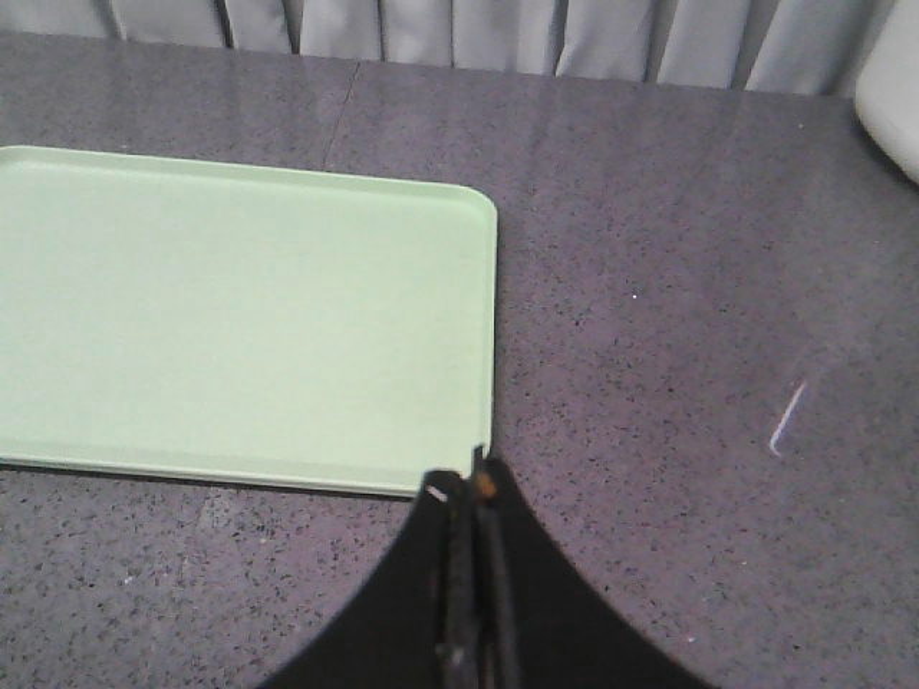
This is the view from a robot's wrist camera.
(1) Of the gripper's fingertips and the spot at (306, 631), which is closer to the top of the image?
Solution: the gripper's fingertips
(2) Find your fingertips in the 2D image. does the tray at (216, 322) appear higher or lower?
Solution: higher
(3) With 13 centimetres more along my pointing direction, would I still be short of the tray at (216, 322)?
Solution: yes
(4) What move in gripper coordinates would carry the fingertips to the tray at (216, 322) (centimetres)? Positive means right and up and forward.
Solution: [-14.3, -7.0, 28.6]
